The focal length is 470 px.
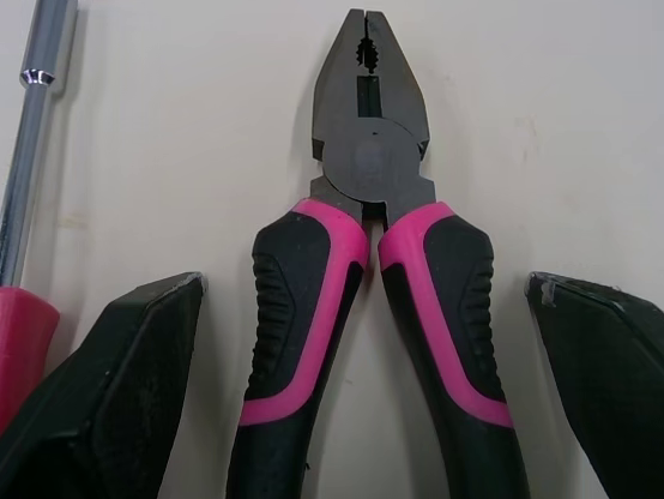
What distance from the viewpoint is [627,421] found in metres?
0.069

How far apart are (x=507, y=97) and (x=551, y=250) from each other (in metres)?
0.044

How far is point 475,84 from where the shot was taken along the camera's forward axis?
0.126 metres

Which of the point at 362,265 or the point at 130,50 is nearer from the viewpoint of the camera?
the point at 362,265

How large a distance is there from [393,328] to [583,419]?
1.48 inches

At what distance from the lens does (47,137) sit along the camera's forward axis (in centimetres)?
11.4

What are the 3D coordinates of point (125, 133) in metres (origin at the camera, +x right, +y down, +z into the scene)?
(-0.052, -0.029, 0.117)

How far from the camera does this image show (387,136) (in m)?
0.102

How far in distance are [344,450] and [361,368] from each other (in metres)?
0.016

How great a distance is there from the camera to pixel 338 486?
89 millimetres

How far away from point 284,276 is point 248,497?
0.036 metres

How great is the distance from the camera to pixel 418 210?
93 mm

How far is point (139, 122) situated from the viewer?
11.8 centimetres

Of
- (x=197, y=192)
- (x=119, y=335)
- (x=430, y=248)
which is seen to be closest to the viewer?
(x=119, y=335)

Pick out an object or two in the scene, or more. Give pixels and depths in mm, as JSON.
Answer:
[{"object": "pink-handled nut driver", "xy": [31, 109], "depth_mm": 113}, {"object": "pliers", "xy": [367, 170], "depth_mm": 99}]

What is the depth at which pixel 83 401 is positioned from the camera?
5.7 cm

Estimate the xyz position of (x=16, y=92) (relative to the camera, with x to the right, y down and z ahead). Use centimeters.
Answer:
(-8.1, -4.0, 11.9)

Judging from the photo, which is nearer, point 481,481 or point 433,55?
point 481,481
